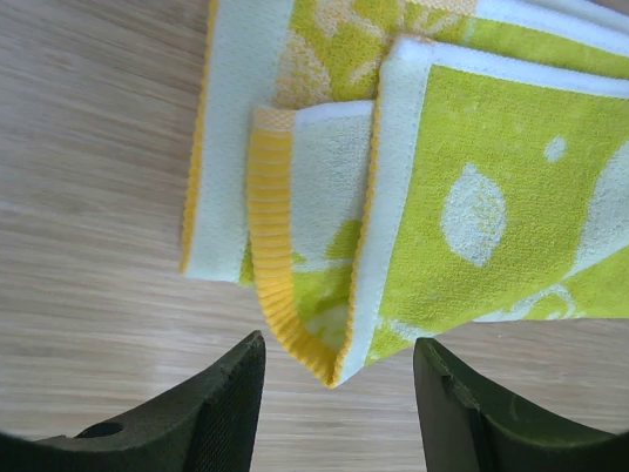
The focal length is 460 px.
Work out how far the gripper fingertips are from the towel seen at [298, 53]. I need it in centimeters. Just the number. 8.8
